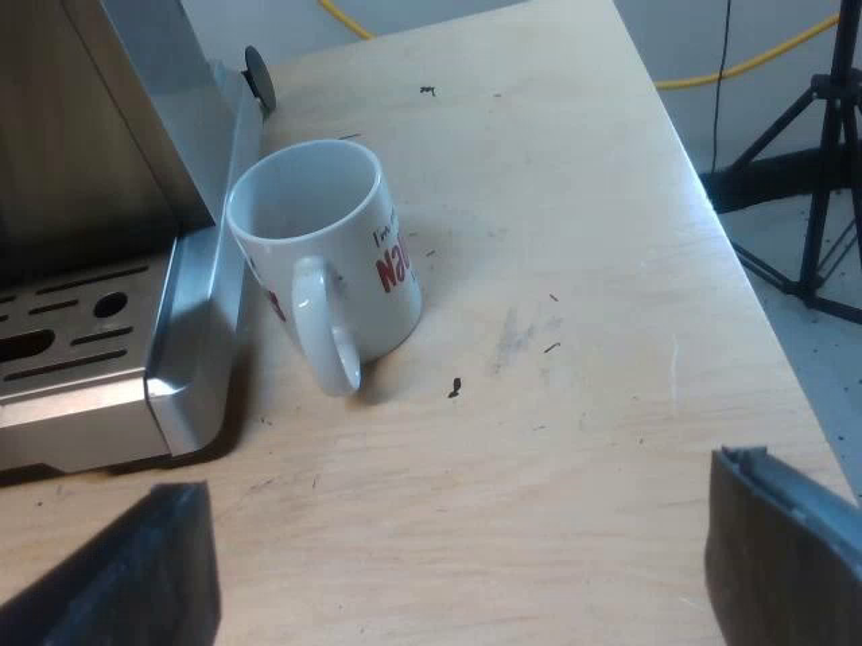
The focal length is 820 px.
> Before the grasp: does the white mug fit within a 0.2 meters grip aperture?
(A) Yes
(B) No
A
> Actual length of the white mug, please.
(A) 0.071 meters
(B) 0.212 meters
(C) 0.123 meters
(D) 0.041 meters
C
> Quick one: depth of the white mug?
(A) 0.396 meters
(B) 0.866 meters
A
